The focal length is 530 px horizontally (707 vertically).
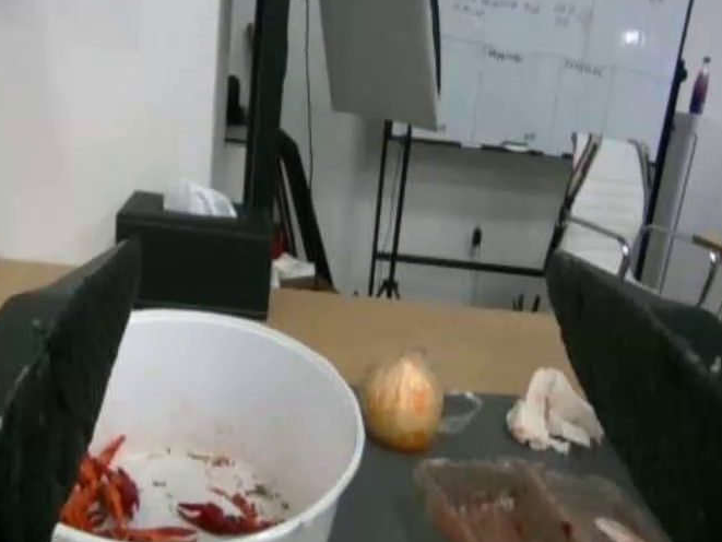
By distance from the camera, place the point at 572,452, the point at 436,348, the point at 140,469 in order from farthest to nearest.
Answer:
1. the point at 436,348
2. the point at 572,452
3. the point at 140,469

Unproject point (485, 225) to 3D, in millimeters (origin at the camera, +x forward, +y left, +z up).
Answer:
(3387, -758, 212)

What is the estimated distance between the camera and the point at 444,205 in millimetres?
3297

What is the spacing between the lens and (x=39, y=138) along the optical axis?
0.71 metres

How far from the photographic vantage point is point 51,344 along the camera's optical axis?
3.25 inches

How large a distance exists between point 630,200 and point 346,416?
2753 millimetres

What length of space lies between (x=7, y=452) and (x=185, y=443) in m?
0.38

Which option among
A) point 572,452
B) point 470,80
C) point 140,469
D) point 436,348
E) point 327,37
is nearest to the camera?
point 140,469

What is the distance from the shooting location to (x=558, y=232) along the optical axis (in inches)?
102.63

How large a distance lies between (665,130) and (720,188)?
0.39 meters

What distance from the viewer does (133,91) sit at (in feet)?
2.37

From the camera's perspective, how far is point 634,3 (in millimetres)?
3079

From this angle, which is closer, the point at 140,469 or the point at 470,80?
the point at 140,469

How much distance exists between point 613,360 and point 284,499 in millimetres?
331

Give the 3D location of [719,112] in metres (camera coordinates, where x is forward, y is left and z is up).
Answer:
(3.413, -2.132, 0.716)

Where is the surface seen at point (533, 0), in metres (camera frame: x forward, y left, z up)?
(2.944, -0.913, 1.087)

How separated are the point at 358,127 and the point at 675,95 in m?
1.84

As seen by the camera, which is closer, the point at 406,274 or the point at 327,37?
the point at 327,37

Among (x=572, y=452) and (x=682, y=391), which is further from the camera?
(x=572, y=452)

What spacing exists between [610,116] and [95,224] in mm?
3103

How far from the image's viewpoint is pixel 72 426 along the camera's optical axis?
90 mm

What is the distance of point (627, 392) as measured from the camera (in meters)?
0.10

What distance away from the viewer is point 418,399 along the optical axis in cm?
50.0
